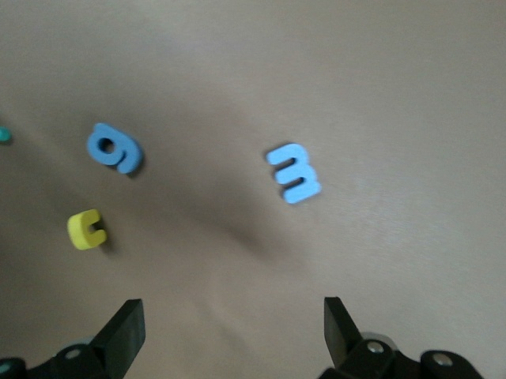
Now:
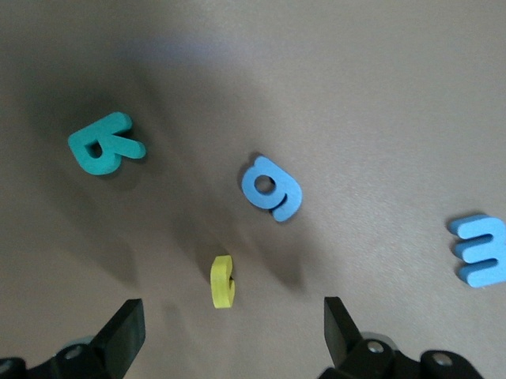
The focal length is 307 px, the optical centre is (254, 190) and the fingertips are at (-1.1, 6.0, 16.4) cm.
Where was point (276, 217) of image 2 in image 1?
[120, 170]
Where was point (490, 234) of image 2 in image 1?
[294, 157]
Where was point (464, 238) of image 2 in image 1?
[274, 164]
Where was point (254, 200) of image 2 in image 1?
[101, 159]
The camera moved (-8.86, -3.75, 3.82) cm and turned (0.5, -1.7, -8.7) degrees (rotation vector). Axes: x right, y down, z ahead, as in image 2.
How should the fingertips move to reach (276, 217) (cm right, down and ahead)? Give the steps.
Match in image 1: (120, 170)
Lens distortion: small
Corrected for the turn = (120, 170) rotated by (-0.5, 1.7, 8.7) degrees = (135, 154)
Parallax in x = 135 − 276 = -141 px
Pixels from centre = 135 − 254 = -119 px
Depth = (focal length × move right − pixels from centre × move ahead) / parallax = (307 × (-8.86) − (-119) × 3.82) / (-141) = (-2720.02 − (-454.58)) / (-141) = -2265.44 / (-141) = 16.1 cm
Right of the camera = (x − centre x) × depth / focal length = (276 − 254) × 16.1 / 307 = 1.2 cm
Down from the camera = (y − centre y) × depth / focal length = (217 − 190) × 16.1 / 307 = 1.4 cm
From the fingertips = (right, down, depth) − fingertips = (1.2, 1.4, 16.1) − (-1.1, 6.0, 16.4) = (2.3, -4.6, -0.3) cm
Between the fingers? no
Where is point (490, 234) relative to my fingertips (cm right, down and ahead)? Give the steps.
Match in image 1: (294, 157)
Lens distortion: small
Corrected for the turn = (294, 157) rotated by (-0.5, 1.7, 8.7) degrees = (308, 167)
Parallax in x = 308 − 490 = -182 px
Pixels from centre = 308 − 254 = 54 px
Depth = (focal length × move right − pixels from centre × move ahead) / parallax = (307 × (-8.86) − 54 × 3.82) / (-182) = (-2720.02 − 206.28) / (-182) = -2926.3 / (-182) = 16.1 cm
Right of the camera = (x − centre x) × depth / focal length = (490 − 254) × 16.1 / 307 = 12.4 cm
Down from the camera = (y − centre y) × depth / focal length = (234 − 190) × 16.1 / 307 = 2.3 cm
From the fingertips = (right, down, depth) − fingertips = (12.4, 2.3, 16.1) − (-1.1, 6.0, 16.4) = (13.5, -3.7, -0.3) cm
Between the fingers? no
